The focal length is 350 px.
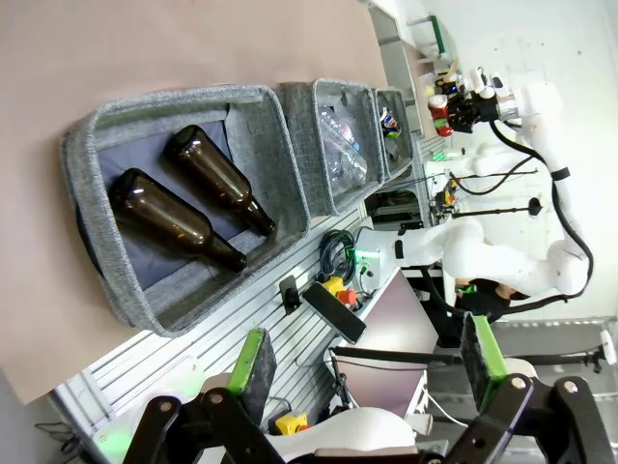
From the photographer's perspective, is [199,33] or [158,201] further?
[199,33]

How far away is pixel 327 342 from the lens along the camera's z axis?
956 millimetres

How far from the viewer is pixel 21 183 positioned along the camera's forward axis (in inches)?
9.78

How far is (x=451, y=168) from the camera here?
2243mm

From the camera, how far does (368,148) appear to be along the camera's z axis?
76.1 centimetres

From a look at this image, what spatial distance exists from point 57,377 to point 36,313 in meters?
0.068

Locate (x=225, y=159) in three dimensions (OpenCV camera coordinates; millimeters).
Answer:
(-104, -96, 421)

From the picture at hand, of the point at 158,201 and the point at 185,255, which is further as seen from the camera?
the point at 185,255

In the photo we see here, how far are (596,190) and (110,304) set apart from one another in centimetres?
392.1

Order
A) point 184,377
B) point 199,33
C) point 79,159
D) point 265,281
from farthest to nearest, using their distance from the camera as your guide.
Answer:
1. point 265,281
2. point 184,377
3. point 199,33
4. point 79,159

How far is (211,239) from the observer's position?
405 millimetres

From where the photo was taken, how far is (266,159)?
505 mm

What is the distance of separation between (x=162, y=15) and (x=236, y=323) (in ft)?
1.826

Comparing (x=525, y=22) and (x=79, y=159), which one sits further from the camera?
(x=525, y=22)

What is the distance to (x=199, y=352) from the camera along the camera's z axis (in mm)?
589

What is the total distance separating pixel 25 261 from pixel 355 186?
2.180ft

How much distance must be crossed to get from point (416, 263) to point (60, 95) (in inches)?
38.59

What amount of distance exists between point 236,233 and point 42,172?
0.280m

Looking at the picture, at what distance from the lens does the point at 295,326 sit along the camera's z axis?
84.8cm

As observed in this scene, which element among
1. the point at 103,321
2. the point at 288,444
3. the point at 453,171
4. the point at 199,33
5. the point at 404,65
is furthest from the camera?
the point at 453,171

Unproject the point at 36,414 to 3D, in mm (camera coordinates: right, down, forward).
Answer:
(-703, 456, 618)

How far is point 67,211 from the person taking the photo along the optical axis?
0.958ft

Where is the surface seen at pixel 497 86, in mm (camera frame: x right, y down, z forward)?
(487, -388, 756)
